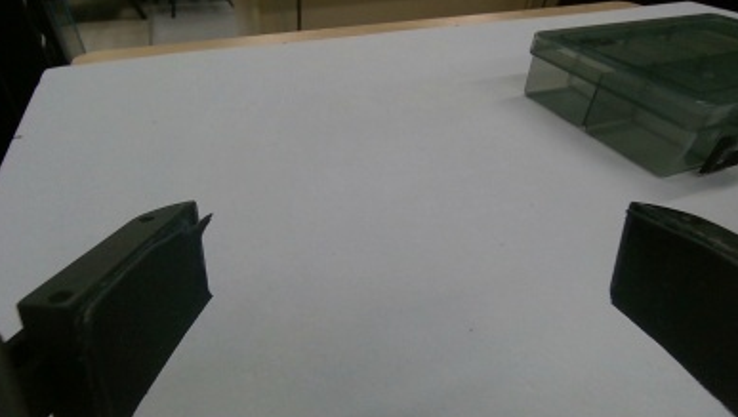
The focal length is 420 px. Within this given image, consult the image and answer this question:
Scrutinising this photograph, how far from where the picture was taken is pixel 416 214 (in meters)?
0.212

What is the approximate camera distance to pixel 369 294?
0.171 m

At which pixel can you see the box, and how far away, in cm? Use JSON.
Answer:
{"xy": [656, 86], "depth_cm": 23.2}

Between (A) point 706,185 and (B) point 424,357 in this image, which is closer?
(B) point 424,357

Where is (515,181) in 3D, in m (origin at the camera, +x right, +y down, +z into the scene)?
(0.084, -0.015, 0.239)

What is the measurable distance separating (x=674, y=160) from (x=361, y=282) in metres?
0.195

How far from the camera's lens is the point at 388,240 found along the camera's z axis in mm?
197

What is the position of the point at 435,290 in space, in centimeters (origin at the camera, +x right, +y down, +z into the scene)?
(2.8, 3.5, 17.5)

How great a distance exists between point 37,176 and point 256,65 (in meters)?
0.191

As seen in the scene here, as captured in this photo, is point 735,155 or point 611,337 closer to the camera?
point 611,337

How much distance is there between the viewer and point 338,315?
0.534 ft

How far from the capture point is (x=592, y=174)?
24.6cm

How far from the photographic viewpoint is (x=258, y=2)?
56.81 inches

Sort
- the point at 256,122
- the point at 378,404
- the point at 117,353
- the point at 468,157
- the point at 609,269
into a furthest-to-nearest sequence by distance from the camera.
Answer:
the point at 256,122
the point at 468,157
the point at 609,269
the point at 378,404
the point at 117,353

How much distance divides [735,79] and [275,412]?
34.4cm

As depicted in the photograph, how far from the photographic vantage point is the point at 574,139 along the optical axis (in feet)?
0.911

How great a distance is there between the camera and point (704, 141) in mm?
228

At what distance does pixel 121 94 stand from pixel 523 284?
306mm
